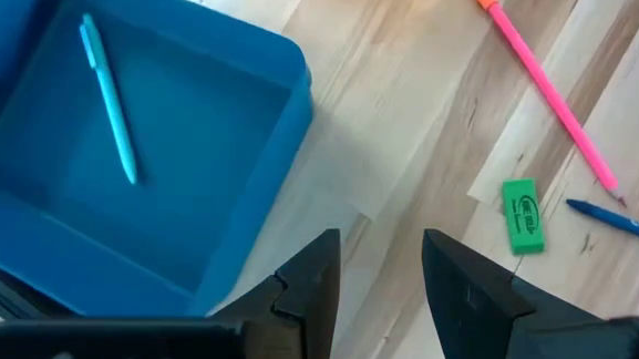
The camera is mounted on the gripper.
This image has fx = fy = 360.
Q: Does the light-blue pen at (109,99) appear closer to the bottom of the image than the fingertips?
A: No.
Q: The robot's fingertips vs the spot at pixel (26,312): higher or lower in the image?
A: Higher.
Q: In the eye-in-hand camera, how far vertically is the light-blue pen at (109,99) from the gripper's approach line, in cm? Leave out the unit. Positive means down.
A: -2.5
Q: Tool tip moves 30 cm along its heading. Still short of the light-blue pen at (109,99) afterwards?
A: No.
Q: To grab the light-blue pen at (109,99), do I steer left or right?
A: left
